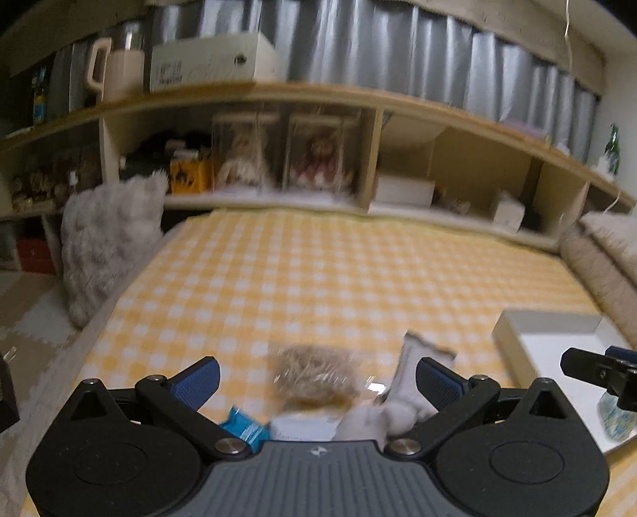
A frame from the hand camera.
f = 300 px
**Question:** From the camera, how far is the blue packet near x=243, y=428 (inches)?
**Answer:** approx. 9.7 in

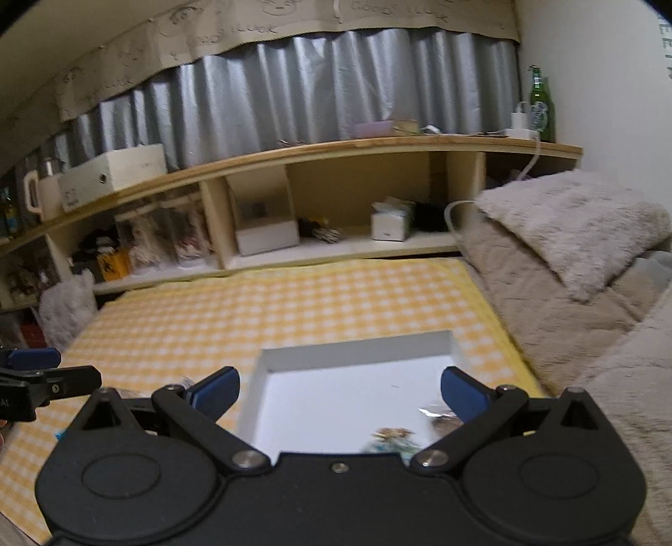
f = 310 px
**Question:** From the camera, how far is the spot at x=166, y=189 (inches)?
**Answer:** approx. 27.0 in

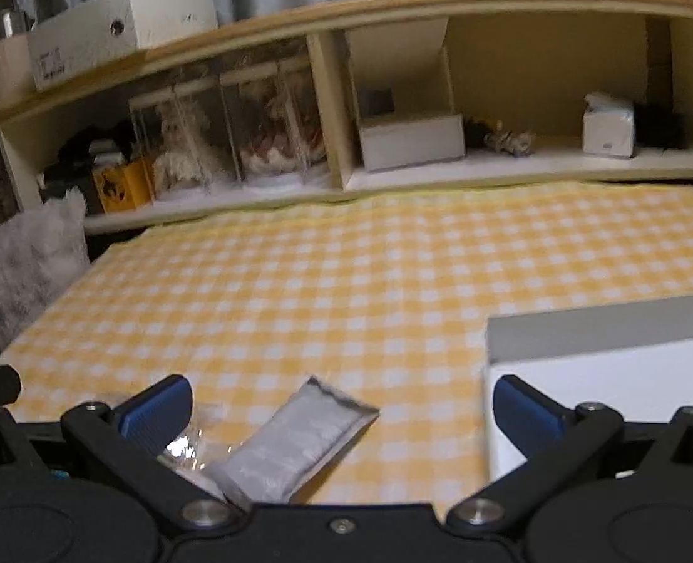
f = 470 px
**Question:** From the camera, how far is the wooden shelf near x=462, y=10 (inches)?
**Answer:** approx. 21.5 in

